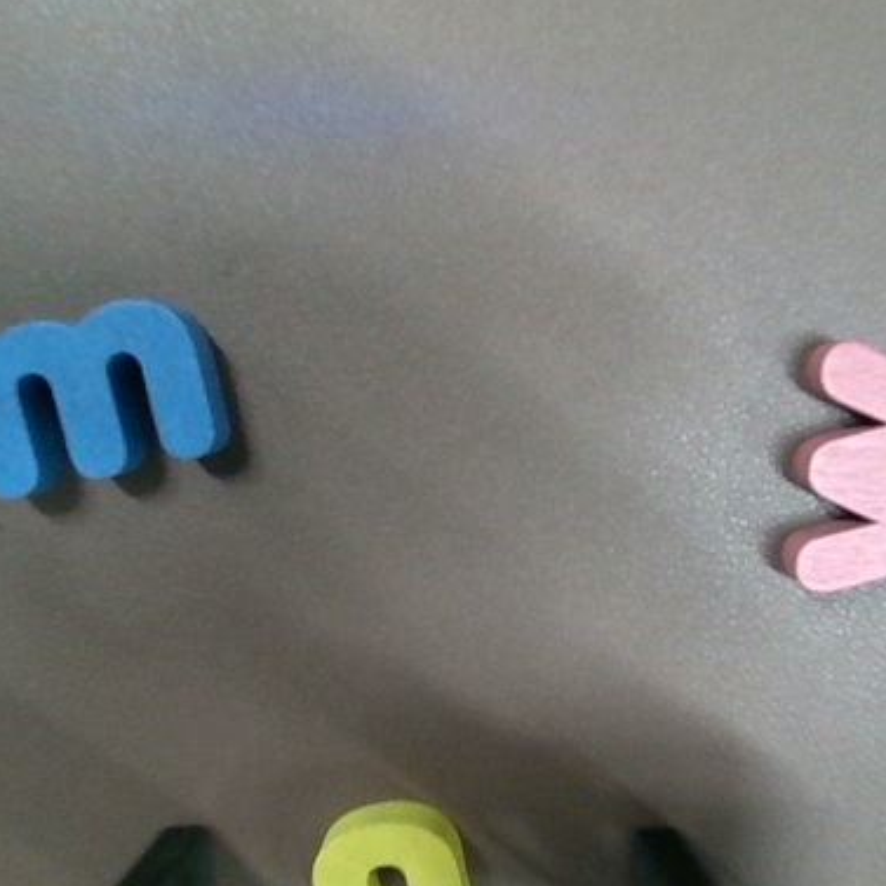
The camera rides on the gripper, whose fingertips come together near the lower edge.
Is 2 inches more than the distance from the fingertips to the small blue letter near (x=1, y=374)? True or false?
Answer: false
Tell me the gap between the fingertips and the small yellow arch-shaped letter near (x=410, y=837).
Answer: about 1 inch
